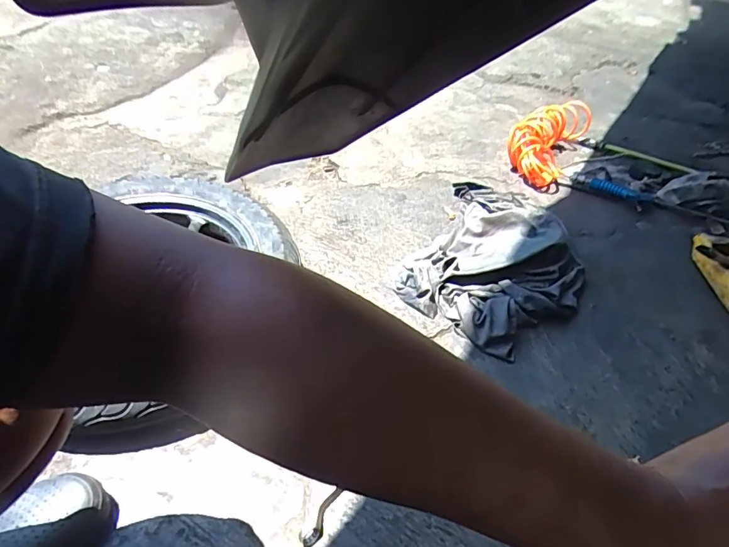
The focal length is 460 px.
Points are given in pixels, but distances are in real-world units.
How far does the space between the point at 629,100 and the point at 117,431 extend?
5.965 feet

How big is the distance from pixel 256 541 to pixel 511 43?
0.566 metres

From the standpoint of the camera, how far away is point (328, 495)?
57.3cm

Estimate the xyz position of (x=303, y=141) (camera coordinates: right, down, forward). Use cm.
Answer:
(-4.2, -9.0, 31.7)

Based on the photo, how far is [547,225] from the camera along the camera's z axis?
3.107 ft

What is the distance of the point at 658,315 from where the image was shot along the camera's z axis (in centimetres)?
86.1

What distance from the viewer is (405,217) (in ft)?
3.366

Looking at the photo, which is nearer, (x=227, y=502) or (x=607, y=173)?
(x=227, y=502)

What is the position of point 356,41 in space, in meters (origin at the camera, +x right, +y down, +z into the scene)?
(-0.004, -0.101, 0.201)

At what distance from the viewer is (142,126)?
47.62 inches

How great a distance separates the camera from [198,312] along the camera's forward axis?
187 mm

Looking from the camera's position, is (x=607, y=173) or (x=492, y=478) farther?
(x=607, y=173)

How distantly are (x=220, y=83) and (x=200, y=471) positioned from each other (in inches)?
52.04

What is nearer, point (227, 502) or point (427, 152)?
point (227, 502)

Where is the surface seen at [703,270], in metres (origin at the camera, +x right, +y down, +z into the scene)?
(0.676, -0.007, 0.922)

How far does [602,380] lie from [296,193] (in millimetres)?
739

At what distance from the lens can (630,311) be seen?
86.4 cm

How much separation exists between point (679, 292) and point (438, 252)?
1.602 feet

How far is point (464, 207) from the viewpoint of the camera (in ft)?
3.419

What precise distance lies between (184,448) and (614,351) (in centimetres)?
69.5

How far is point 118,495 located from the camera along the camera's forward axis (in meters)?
0.565

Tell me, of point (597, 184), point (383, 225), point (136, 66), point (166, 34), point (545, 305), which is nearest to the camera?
point (545, 305)

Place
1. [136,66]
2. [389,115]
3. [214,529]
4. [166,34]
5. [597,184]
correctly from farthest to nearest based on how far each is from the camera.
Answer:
[166,34]
[136,66]
[597,184]
[214,529]
[389,115]
